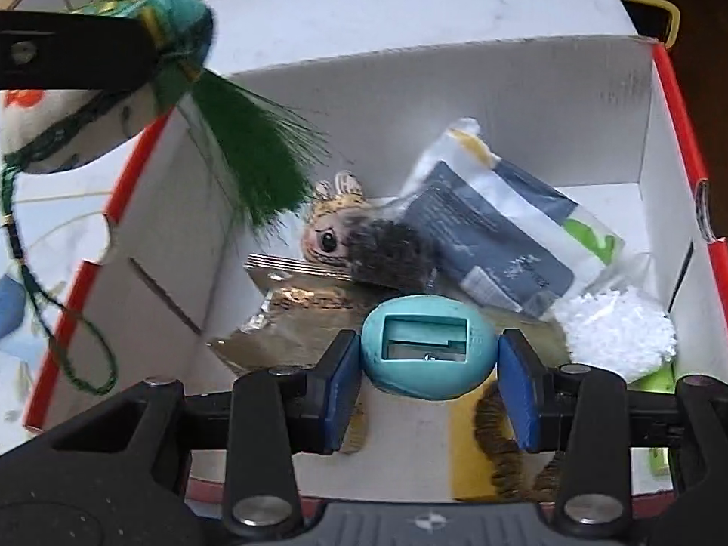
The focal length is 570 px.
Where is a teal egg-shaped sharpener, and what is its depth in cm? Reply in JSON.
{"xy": [427, 347], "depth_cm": 14.4}
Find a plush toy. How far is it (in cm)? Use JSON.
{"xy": [50, 129], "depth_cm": 11.5}
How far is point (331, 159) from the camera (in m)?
0.345
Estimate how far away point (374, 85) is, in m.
0.301
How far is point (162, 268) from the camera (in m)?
0.293
